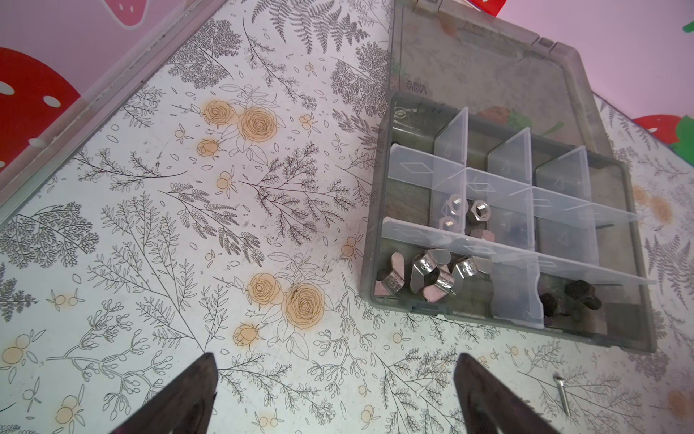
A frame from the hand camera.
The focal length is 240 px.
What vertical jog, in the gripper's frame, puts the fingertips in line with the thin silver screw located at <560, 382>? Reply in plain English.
For the arm to point straight at the thin silver screw located at <560, 382>, its up/down shift in the gripper frame is 166 mm down.
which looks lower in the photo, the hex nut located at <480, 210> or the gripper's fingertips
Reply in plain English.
The gripper's fingertips are lower in the photo.
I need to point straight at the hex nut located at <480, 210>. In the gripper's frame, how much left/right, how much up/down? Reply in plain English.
Aligning the claw with the hex nut located at <480, 210> in gripper coordinates takes 160 mm right and 22 mm down.
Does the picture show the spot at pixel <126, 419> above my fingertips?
No.
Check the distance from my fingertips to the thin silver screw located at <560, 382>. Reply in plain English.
The thin silver screw located at <560, 382> sits 303 mm from the gripper's fingertips.
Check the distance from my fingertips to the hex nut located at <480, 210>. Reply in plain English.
The hex nut located at <480, 210> sits 249 mm from the gripper's fingertips.
